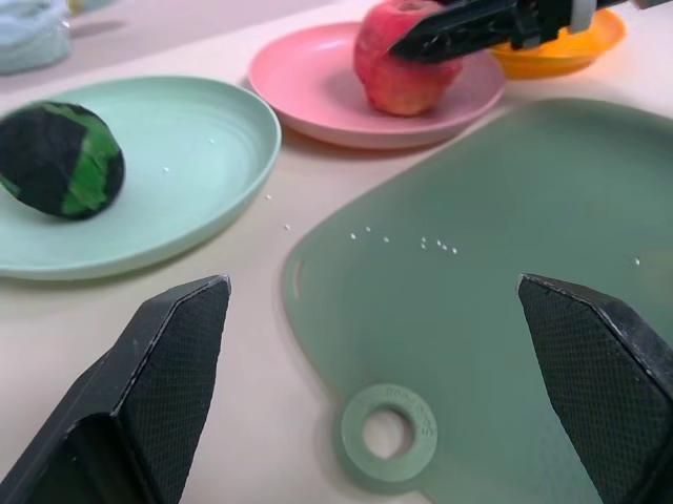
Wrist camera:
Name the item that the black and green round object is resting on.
A mint-green plate
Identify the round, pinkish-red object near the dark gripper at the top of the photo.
An apple
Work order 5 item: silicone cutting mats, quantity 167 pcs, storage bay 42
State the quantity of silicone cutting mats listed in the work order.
167 pcs
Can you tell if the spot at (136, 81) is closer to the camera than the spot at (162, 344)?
No
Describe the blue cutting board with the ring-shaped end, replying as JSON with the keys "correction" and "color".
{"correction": "The board with the ring-shaped end is not blue", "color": "green"}
